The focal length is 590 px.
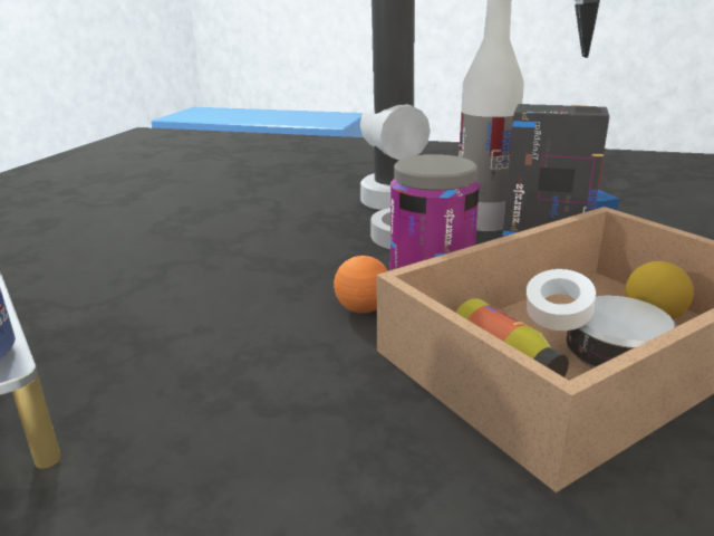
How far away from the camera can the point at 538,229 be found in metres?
0.586

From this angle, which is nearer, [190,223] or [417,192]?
[417,192]

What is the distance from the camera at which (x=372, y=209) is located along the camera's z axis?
0.878 meters

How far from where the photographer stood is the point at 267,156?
3.861ft

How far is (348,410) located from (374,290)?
0.459ft

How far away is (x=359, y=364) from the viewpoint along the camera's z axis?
1.674 ft

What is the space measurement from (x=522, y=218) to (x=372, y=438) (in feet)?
1.185

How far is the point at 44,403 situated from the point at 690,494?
0.420 metres

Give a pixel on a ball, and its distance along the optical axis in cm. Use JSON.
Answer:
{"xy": [662, 287], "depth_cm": 52.9}

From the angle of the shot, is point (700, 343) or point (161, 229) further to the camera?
point (161, 229)

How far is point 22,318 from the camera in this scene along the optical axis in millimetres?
595

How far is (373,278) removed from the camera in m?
0.561

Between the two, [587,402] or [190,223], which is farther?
[190,223]

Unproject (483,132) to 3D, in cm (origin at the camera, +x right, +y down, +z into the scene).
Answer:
(15.7, -16.9, 73.7)

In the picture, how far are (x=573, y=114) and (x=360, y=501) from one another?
1.494 ft

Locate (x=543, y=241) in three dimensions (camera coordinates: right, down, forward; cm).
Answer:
(18.6, -2.6, 59.0)

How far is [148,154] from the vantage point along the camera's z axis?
121.1 centimetres

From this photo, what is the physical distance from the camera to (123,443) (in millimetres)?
425

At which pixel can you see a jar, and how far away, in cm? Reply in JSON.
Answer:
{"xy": [432, 208], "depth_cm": 54.9}

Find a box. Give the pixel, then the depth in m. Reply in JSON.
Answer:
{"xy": [553, 163], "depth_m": 0.647}
